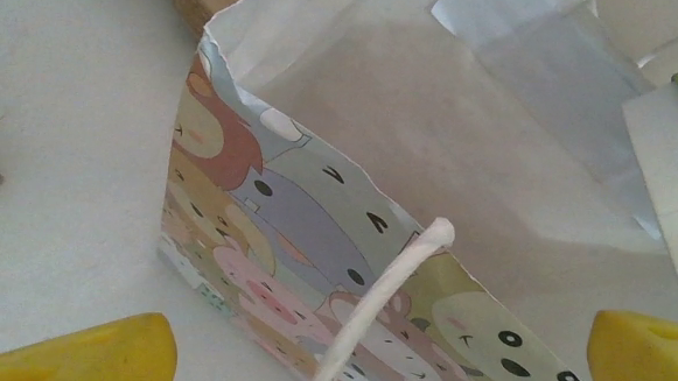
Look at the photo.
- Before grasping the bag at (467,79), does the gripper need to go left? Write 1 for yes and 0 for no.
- 0
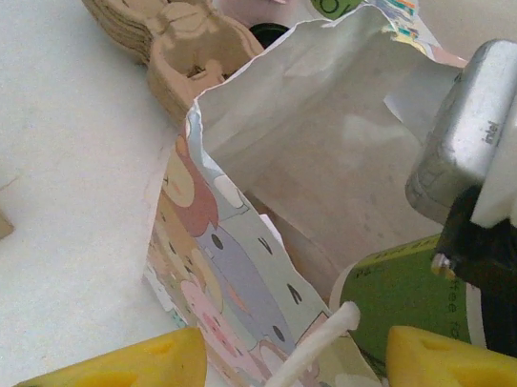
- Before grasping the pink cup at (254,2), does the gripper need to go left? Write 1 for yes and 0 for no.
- 1
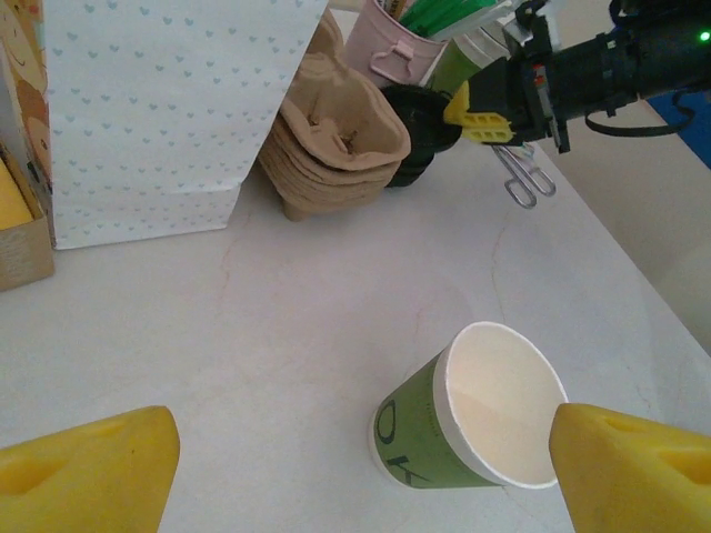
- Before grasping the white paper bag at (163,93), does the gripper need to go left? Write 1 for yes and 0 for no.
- 1
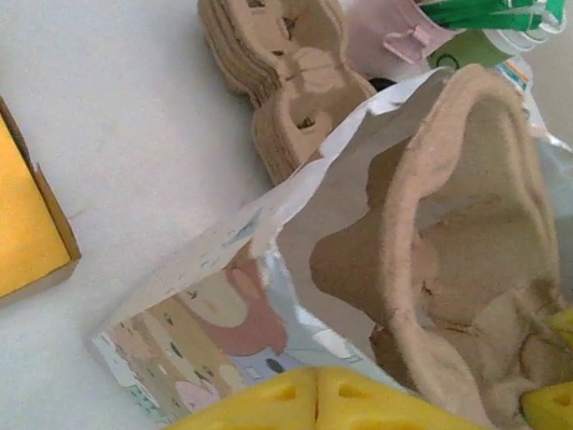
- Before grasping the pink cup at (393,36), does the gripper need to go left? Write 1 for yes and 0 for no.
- 0
